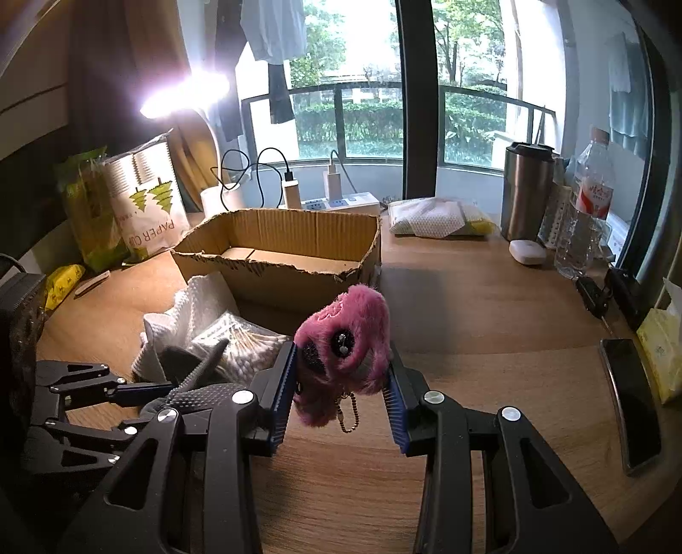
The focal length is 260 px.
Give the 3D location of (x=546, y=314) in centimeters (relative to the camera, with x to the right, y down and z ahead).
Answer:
(25.2, 4.4, 24.0)

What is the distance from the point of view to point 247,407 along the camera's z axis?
7.3 cm

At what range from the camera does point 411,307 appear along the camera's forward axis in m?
0.283

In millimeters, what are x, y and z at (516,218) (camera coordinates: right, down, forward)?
(296, -99, 351)

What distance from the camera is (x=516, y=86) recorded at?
48.51 inches

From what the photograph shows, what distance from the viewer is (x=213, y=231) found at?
38.2cm

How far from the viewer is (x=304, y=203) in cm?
49.5

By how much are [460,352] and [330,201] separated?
368 millimetres

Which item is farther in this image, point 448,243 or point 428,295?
point 448,243

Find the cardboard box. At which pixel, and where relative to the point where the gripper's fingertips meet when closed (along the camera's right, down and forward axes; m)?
(277, 256), offset (-0.090, -0.070, 0.259)

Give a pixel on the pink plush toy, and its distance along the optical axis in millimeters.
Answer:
[345, 341], 107 millimeters

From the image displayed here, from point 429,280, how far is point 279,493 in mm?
284

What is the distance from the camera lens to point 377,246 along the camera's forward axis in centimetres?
28.4

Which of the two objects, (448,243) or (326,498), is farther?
(448,243)

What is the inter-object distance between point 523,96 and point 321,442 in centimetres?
237.5

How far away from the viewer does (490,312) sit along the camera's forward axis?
0.260 metres

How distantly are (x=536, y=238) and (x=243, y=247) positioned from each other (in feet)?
1.667

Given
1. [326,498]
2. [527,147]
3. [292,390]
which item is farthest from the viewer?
[527,147]

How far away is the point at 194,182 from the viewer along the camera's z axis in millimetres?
520
